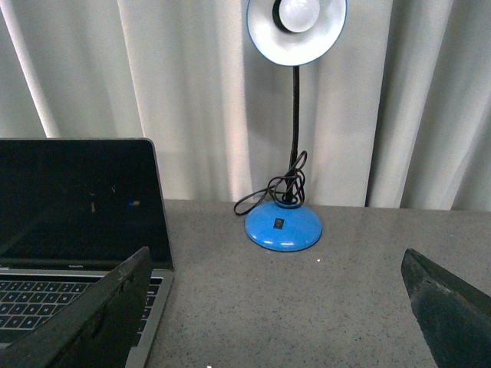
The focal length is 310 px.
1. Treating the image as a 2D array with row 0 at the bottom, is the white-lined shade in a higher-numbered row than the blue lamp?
Yes
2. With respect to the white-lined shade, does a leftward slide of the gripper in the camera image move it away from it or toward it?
Away from it
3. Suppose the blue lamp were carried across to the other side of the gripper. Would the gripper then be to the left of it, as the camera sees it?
No
